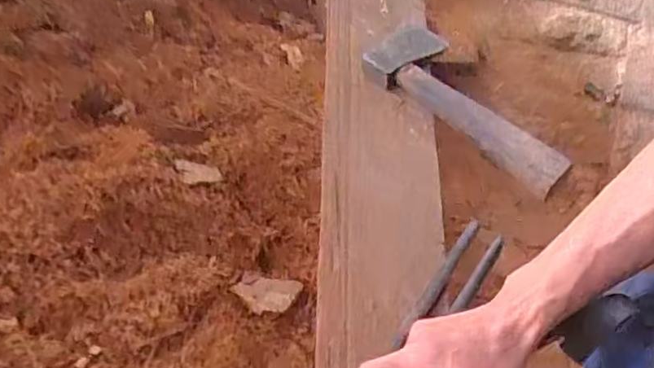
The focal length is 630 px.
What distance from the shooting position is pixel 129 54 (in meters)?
1.22

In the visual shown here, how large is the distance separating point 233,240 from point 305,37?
66.1 centimetres

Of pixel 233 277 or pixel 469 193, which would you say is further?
pixel 469 193

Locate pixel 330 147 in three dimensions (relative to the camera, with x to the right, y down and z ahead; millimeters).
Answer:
(7, -41, 724)

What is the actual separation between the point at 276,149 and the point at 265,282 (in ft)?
0.84

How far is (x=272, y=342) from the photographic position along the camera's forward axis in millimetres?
945

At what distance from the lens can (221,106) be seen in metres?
1.19

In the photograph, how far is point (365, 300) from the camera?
654mm

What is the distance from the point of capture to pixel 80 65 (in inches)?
47.16

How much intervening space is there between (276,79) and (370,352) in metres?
0.79

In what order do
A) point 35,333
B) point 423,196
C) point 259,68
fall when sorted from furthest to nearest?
point 259,68 > point 35,333 > point 423,196

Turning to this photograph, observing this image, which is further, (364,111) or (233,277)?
(233,277)

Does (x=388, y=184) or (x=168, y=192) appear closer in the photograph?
(x=388, y=184)

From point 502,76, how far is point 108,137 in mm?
976

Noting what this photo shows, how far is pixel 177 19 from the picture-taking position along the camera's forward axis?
4.301 ft

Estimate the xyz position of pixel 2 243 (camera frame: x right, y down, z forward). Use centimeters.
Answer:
(-41.2, 7.8, 93.6)

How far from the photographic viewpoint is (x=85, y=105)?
1147mm

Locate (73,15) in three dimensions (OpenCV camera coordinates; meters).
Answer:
(-0.433, -0.301, 1.229)

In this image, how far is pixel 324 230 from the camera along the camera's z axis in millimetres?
687

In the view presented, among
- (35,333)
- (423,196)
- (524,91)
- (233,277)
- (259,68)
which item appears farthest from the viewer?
(524,91)

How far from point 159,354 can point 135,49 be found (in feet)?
1.92

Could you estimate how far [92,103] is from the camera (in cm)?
115.2

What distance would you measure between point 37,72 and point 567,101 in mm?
1176
